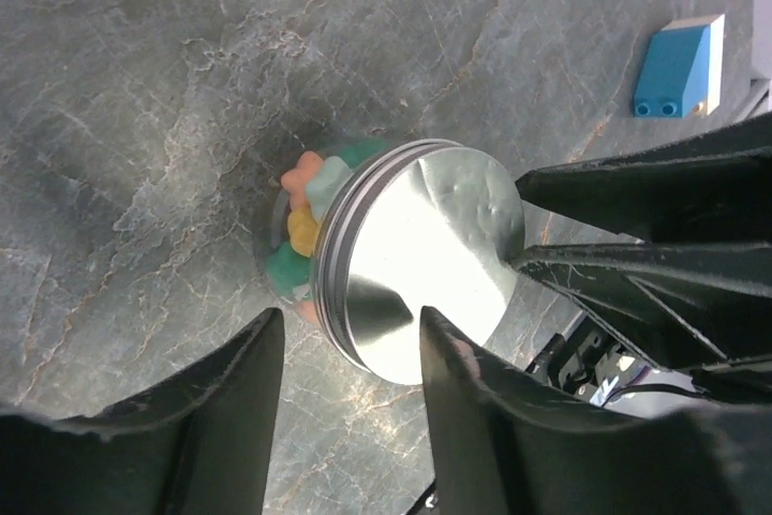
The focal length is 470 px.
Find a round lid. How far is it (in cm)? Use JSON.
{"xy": [422, 230], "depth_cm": 14.3}
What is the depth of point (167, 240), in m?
0.165
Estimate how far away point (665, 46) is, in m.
0.315
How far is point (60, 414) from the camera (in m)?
0.159
